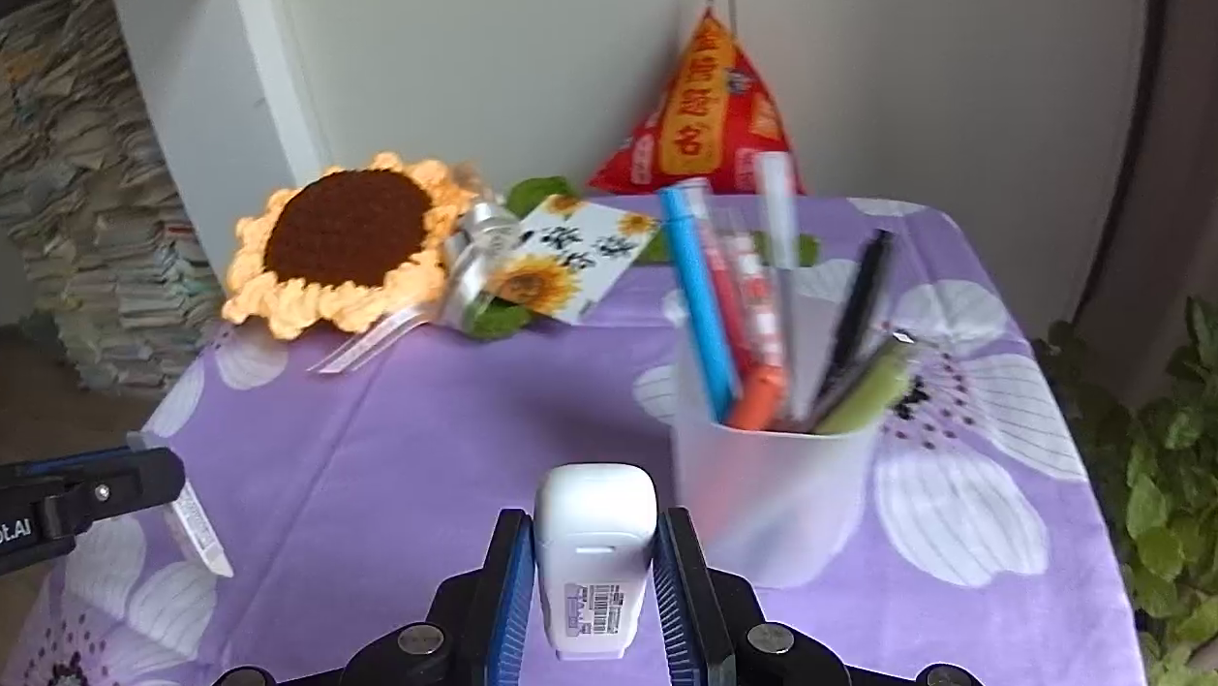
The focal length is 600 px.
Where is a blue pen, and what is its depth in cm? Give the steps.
Pixel: (708, 332)
Opposite edges: (671, 187), (728, 412)
Size in pixels = sqrt((728 - 671)^2 + (412 - 187)^2) = 232 px
Physical size ≈ 7.8 cm
Distance from the camera = focal length * physical size / size in pixels = 600 * 7.8 / 232 = 20.2 cm
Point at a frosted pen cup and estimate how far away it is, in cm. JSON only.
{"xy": [773, 503], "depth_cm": 18.0}
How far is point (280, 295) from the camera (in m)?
0.340
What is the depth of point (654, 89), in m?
0.600
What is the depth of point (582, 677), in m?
0.201
